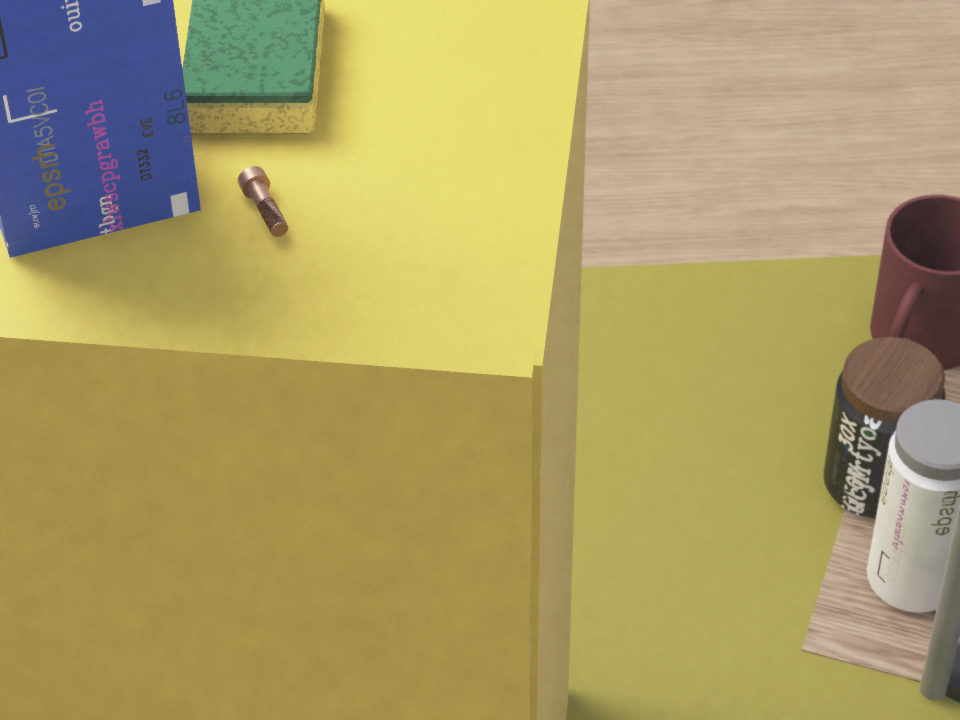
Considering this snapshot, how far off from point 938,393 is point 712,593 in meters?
0.20

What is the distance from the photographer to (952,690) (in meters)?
1.52

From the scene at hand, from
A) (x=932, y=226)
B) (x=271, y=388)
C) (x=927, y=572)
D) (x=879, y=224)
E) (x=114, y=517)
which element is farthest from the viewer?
(x=879, y=224)

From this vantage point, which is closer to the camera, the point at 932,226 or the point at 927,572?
the point at 927,572

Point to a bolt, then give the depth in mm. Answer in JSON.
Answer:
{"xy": [262, 198], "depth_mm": 1004}

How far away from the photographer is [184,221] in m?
1.01

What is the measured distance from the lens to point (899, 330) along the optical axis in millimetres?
1652

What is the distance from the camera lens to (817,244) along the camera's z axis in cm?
279.2

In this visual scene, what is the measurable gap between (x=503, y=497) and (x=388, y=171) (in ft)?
0.48

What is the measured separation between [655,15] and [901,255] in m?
1.46

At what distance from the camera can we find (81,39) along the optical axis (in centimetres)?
92.8

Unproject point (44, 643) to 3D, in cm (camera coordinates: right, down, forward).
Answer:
(-20.2, 13.2, 112.2)

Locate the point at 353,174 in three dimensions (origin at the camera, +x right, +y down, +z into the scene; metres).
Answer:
(-0.054, -0.079, 1.028)

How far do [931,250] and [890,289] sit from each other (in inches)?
2.73

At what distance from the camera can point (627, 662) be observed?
5.101ft

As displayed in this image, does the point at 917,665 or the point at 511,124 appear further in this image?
the point at 917,665

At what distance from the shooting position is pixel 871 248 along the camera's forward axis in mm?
2787

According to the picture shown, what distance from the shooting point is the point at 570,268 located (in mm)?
1128

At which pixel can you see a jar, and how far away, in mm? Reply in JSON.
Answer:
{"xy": [874, 415], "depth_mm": 1554}
